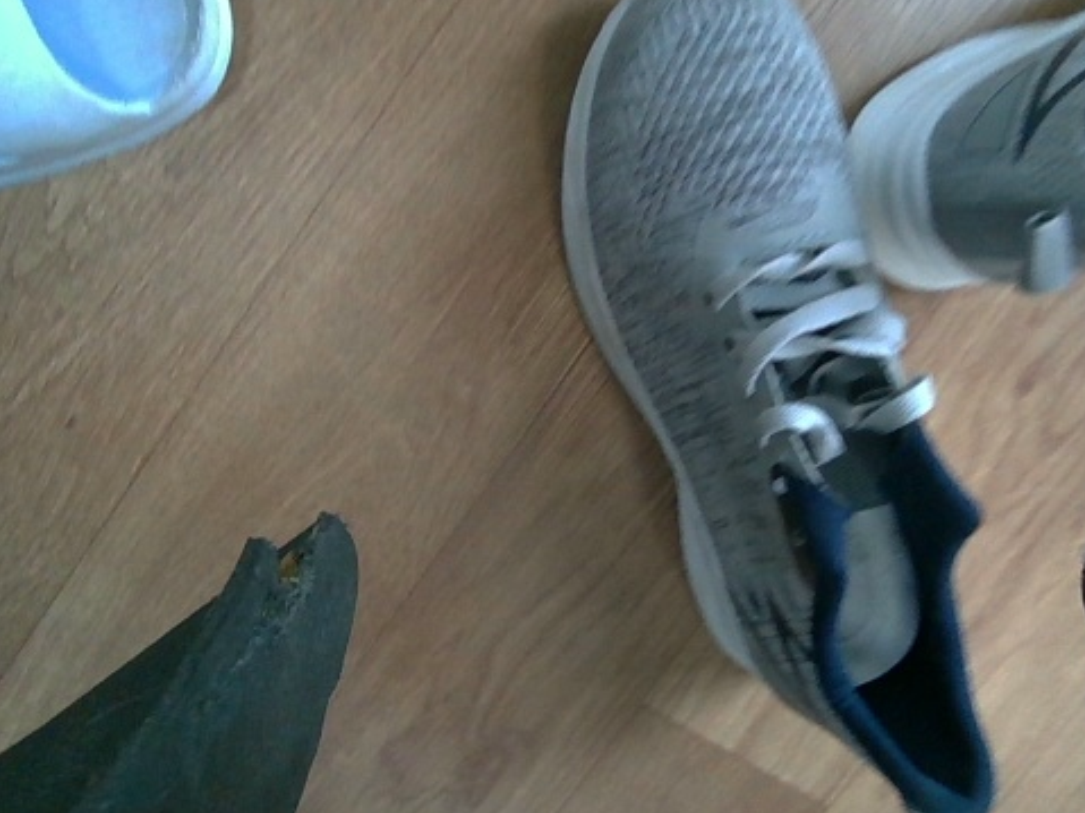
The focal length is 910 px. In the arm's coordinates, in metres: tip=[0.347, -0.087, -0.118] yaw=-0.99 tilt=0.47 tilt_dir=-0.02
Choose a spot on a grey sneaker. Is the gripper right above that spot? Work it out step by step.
Grey sneaker: pixel (748, 329)
Spot straight below the gripper: (472, 328)
Offset right in the image ≈ 0.063 m
Offset up in the image ≈ 0.010 m
Image right, in the arm's axes = (cos(yaw), sin(yaw)) = (cos(-0.99), sin(-0.99)) = (0.549, -0.836)
Image up, in the arm's axes = (-sin(yaw), cos(yaw)) = (0.836, 0.549)
Move = offset right × image right + offset up × image up = 0.063 × (0.549, -0.836) + 0.010 × (0.836, 0.549) = (0.043, -0.047) m
Target = tip + move = (0.347, -0.087) + (0.043, -0.047) = (0.390, -0.134) m
Distance to move = √(0.043² + (-0.047)²) = 0.064 m
Lined up (within 0.02 m)? 0.064 ≥ 0.02, so no
